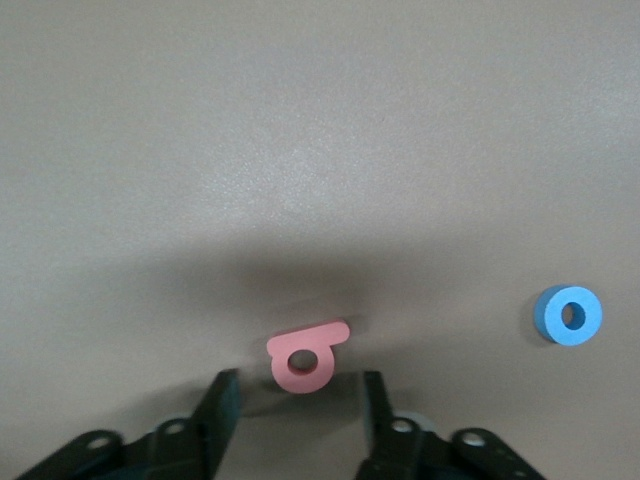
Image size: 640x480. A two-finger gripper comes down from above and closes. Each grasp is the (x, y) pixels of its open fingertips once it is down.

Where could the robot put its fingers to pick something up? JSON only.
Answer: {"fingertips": [[298, 299], [324, 409]]}

